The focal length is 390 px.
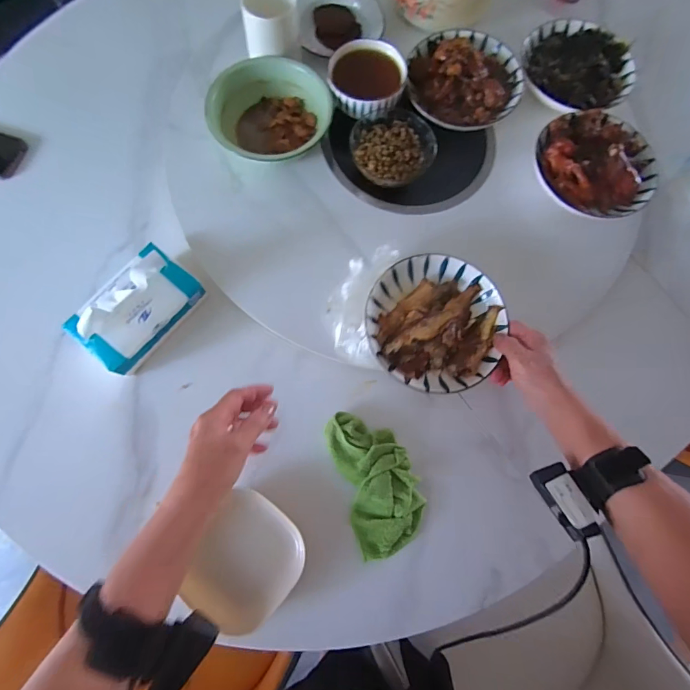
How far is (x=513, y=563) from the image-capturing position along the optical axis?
19.67 inches

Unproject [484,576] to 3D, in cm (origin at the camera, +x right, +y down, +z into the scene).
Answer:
(17.7, 29.3, 49.8)

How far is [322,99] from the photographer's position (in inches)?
22.77

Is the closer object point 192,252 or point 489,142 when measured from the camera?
point 192,252

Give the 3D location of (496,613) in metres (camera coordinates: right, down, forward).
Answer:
(0.275, 0.487, 0.714)

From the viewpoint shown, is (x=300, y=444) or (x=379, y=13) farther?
(x=379, y=13)

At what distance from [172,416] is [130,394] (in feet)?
0.21

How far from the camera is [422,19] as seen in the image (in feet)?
2.12

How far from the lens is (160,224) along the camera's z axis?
57.5cm

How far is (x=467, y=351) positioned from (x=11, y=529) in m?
0.62

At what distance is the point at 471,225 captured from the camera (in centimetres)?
61.3

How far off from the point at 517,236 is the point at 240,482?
0.53m

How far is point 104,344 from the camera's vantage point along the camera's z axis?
485 millimetres

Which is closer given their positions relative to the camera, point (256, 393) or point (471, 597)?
point (256, 393)

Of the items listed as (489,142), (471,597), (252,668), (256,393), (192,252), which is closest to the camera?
(256,393)

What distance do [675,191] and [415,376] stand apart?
0.57 metres

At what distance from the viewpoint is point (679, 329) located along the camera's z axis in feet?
1.92

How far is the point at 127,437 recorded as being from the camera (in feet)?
1.72

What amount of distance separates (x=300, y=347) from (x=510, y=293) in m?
0.33

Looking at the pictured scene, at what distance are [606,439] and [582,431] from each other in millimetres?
21

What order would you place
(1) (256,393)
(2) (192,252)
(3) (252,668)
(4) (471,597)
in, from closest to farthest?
(1) (256,393)
(4) (471,597)
(2) (192,252)
(3) (252,668)

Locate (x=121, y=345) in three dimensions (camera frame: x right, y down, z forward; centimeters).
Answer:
(-27.8, 0.1, 48.8)

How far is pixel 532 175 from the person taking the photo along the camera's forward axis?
0.58 m
